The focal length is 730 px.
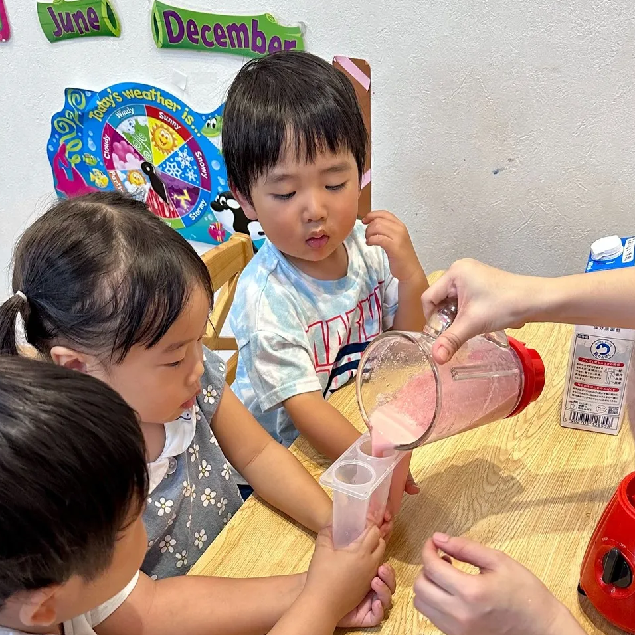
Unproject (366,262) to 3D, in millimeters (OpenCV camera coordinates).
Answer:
(84, -91, 1238)

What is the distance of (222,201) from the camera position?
68.1 inches

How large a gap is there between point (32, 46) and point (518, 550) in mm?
1623

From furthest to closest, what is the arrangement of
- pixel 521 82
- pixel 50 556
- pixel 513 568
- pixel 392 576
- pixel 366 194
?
pixel 366 194
pixel 521 82
pixel 392 576
pixel 513 568
pixel 50 556

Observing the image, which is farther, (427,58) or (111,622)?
(427,58)

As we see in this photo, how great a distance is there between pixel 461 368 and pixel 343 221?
40cm

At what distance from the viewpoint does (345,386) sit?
114cm

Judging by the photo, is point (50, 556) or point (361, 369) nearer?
point (50, 556)

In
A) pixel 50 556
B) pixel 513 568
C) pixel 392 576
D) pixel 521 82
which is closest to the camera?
pixel 50 556

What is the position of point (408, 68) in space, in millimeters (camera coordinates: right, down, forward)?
(165, -449, 1356)

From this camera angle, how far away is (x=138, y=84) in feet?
5.55

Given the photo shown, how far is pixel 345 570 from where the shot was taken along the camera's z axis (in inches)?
26.1

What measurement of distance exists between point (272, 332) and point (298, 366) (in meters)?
0.07

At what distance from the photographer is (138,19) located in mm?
1607

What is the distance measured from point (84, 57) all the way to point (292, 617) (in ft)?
4.85

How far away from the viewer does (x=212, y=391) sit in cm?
95

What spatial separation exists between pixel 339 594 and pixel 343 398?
380 millimetres

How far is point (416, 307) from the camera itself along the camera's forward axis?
1.23 metres

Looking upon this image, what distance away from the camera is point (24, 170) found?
2.01 metres

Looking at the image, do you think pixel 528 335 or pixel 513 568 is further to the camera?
pixel 528 335

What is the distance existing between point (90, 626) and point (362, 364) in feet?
1.15

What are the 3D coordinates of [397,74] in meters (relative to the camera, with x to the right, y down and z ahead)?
(0.15, -0.44, 1.37)

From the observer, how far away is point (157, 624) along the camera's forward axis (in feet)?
2.12
